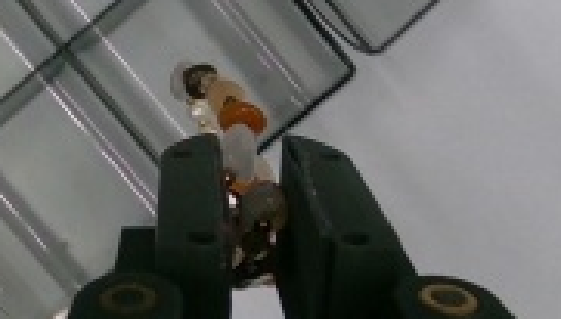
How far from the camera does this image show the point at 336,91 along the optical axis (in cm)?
22.5

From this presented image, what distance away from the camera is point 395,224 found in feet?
0.80

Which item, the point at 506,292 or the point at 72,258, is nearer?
the point at 72,258

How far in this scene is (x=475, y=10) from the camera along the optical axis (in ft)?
0.80

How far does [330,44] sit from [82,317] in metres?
0.18

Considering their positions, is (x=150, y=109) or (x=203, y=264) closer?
(x=203, y=264)

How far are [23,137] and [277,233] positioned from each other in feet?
0.50

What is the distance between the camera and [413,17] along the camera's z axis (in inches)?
9.42

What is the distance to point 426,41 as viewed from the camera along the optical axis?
0.789 ft

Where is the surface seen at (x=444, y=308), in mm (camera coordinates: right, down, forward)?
(17, 16, 74)

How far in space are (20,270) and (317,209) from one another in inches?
6.74

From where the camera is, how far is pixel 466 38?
0.795 feet

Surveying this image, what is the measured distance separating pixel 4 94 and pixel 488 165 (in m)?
0.17

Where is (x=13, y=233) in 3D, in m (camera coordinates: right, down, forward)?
(-0.092, 0.026, 0.223)

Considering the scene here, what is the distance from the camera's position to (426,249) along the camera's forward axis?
0.24 m

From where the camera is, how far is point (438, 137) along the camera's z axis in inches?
9.57

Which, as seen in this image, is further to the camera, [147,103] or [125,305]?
[147,103]
